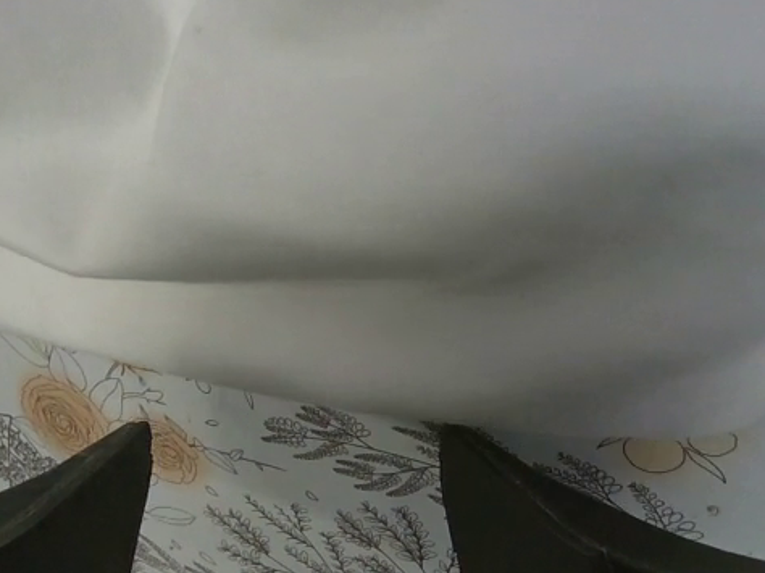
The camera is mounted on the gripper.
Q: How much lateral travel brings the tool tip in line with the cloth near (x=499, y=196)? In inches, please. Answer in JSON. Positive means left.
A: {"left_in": -1.3}
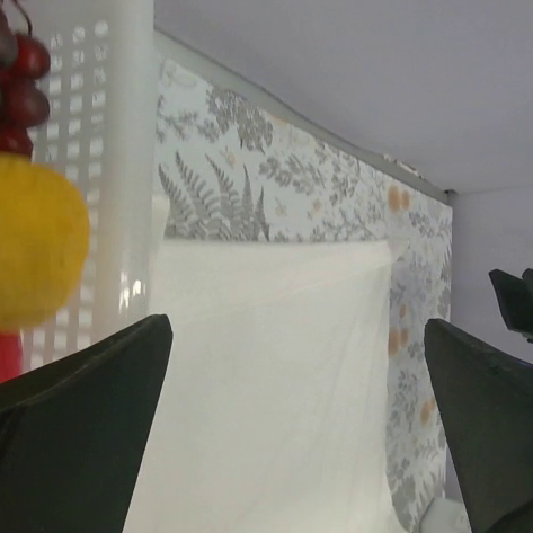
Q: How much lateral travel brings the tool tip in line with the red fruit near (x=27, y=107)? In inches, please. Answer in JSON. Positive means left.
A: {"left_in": 4.3}
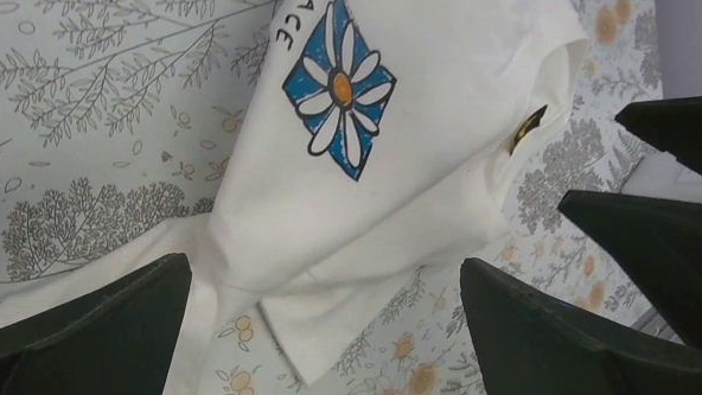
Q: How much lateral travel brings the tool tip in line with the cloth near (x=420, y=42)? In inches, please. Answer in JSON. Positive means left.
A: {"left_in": -2.3}
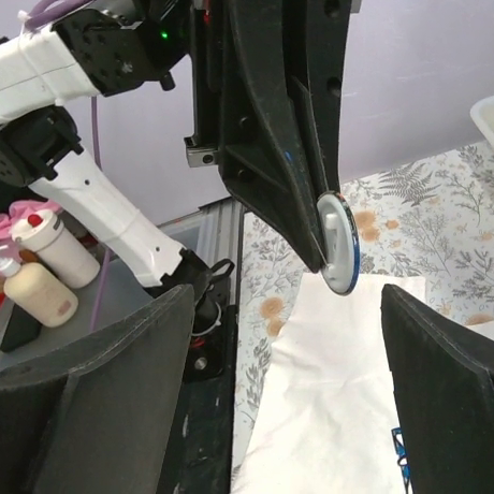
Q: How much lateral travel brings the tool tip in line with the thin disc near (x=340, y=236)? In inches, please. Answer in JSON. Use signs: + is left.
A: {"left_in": -0.8}
